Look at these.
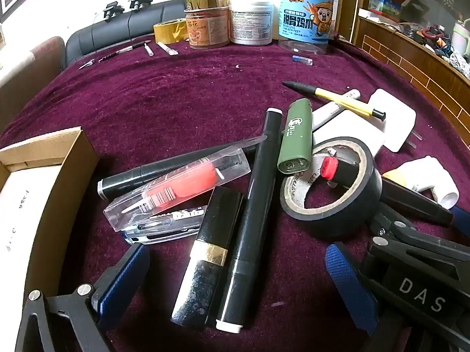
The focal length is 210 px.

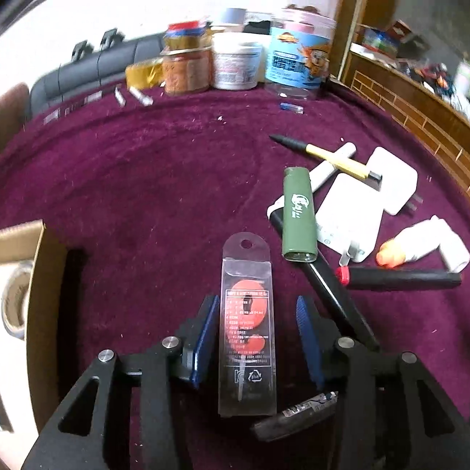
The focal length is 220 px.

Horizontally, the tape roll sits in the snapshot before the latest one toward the right.
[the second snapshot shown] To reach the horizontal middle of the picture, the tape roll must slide right.
